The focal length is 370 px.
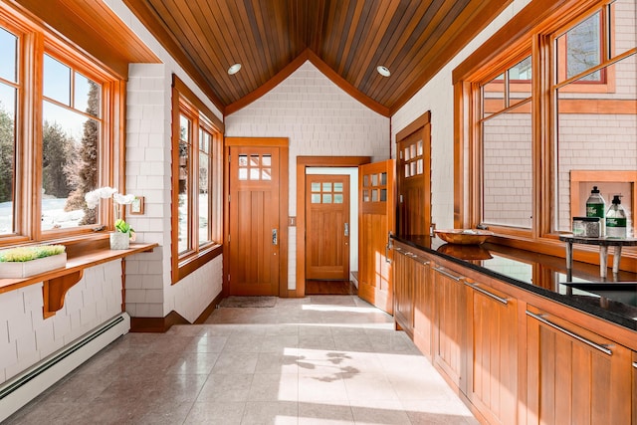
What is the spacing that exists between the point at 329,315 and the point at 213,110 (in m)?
3.19

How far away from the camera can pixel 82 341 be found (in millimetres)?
2750

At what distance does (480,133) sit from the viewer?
3.31m

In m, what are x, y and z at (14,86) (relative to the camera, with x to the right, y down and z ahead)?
(-1.85, -0.77, 2.23)

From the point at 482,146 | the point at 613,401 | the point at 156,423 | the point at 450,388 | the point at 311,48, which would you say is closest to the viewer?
the point at 613,401

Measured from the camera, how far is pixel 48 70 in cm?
254

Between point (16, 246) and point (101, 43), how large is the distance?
1743 mm

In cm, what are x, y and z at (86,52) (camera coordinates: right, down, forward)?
(-175, -120, 275)

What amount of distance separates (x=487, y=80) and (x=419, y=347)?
235 cm

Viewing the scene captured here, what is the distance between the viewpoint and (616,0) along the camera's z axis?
1.97 meters

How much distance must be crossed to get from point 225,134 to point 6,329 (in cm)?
408

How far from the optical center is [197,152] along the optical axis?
4645 mm

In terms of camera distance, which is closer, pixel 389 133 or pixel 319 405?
pixel 319 405

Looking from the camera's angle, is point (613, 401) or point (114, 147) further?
point (114, 147)

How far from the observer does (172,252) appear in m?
3.64

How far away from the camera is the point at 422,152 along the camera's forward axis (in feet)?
14.8

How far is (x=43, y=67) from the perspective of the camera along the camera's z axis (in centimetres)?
246

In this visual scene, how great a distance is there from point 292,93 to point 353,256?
3324 mm

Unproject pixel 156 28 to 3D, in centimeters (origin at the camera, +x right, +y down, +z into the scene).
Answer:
(-140, -160, 318)

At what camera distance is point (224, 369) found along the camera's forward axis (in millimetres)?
2736

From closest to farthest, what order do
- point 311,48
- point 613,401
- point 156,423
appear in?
point 613,401, point 156,423, point 311,48

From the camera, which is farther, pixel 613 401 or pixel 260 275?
pixel 260 275

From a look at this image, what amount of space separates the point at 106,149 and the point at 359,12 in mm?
2827
